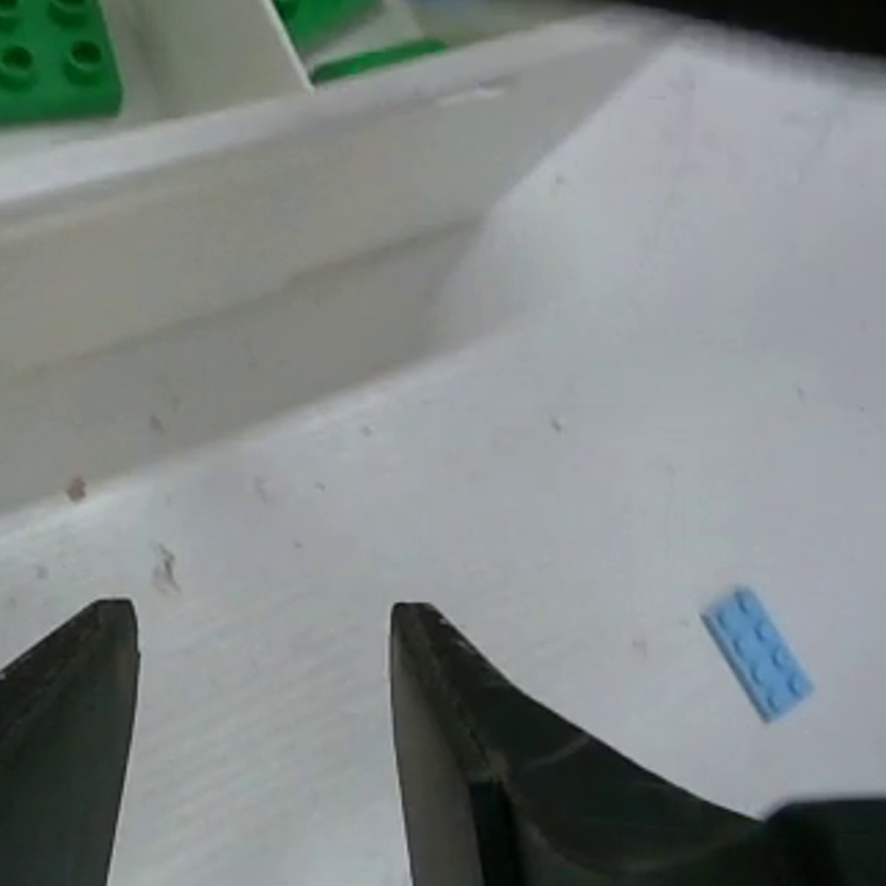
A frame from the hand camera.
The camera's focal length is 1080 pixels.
### Given the gripper's current pointing direction, how far ahead of the fingertips is the light blue lego located at x=738, y=623?
~6.9 cm

### How far forward until the jaws are level with the green brick located at x=4, y=53?
~15.1 cm

### right shift needed to reach the green brick located at x=4, y=53?
Nope

